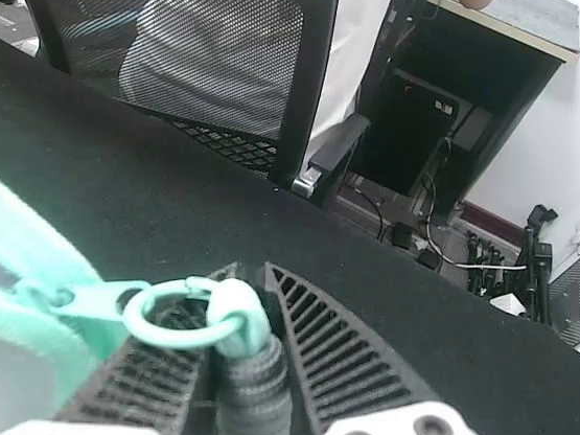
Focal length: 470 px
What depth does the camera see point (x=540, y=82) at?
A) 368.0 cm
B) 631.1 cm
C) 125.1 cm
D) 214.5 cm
C) 125.1 cm
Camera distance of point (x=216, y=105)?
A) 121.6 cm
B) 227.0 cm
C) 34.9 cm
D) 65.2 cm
D) 65.2 cm
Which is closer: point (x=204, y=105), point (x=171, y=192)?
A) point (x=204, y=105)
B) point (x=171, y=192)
B) point (x=171, y=192)
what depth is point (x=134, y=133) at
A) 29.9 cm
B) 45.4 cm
B) 45.4 cm
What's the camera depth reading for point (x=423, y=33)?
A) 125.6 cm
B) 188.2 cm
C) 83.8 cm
A) 125.6 cm
